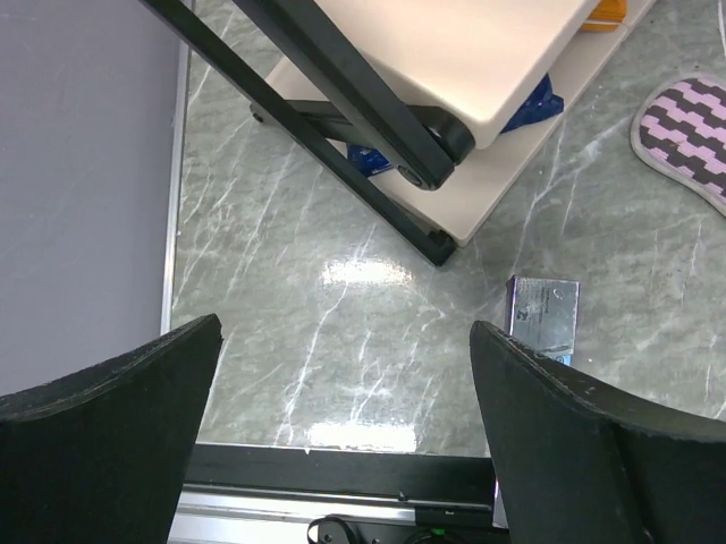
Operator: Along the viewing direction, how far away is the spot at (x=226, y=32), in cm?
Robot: About 46.3 centimetres.
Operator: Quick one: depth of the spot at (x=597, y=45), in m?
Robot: About 0.368 metres.
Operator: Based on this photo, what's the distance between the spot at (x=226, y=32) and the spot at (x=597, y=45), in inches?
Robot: About 14.1 inches.
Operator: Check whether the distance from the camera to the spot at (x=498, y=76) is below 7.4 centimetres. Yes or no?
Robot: No.
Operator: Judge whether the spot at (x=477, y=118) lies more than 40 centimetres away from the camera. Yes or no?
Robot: No.
